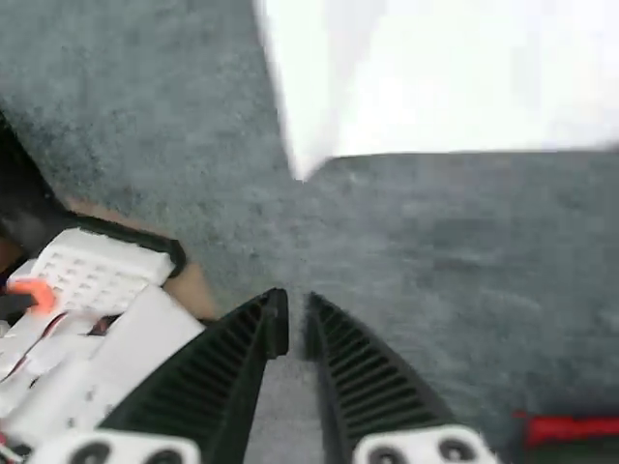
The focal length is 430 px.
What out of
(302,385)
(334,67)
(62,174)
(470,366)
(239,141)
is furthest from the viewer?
(302,385)

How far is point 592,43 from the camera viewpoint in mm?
135

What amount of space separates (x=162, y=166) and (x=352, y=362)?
5.17 inches

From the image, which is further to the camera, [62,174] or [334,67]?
[62,174]

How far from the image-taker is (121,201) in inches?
8.04

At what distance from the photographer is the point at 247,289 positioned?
22.2cm

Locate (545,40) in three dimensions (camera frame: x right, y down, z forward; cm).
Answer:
(7.1, -6.0, 13.6)

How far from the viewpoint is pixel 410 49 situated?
0.145 meters

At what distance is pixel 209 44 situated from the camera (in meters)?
0.156

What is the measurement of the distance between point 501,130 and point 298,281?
112 mm

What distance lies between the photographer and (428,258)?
192 millimetres

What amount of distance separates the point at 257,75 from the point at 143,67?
0.044 meters

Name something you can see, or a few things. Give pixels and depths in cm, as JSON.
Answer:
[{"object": "white shirt", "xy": [435, 78], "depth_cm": 14.9}]

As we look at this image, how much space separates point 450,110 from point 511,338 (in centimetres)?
11.9

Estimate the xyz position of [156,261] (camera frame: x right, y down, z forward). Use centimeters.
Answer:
(-7.8, 1.4, 21.1)

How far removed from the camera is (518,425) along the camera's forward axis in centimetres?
24.5

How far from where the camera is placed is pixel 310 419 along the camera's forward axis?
0.274 m

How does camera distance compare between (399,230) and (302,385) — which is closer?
(399,230)
